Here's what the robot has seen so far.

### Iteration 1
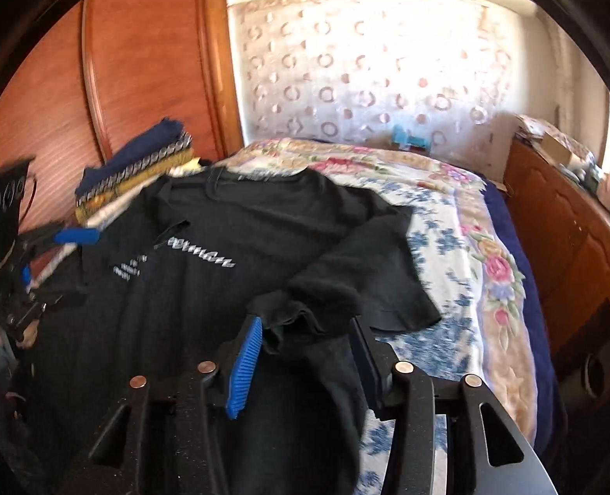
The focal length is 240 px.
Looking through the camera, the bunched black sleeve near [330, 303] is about 192 mm away.
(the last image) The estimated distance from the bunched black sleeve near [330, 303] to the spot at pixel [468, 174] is 1343 mm.

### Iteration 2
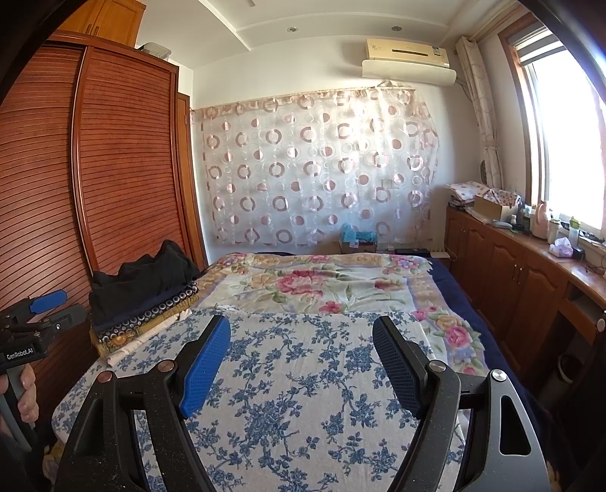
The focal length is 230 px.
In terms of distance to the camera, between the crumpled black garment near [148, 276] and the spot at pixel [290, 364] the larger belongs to the crumpled black garment near [148, 276].
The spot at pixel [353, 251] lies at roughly 2032 mm from the camera.
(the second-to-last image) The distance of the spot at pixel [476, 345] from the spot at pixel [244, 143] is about 2561 mm.
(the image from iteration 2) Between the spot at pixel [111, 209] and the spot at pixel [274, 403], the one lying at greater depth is the spot at pixel [111, 209].
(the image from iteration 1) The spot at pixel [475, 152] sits 1463 mm from the camera.
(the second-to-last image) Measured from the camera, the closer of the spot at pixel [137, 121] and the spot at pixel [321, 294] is the spot at pixel [321, 294].
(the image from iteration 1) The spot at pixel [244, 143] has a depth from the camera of 2304 mm.
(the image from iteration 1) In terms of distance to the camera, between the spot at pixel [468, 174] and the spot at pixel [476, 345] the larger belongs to the spot at pixel [468, 174].
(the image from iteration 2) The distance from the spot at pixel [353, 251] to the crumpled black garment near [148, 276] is 1772 mm.
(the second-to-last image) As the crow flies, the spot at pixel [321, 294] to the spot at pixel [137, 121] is 1095 mm.
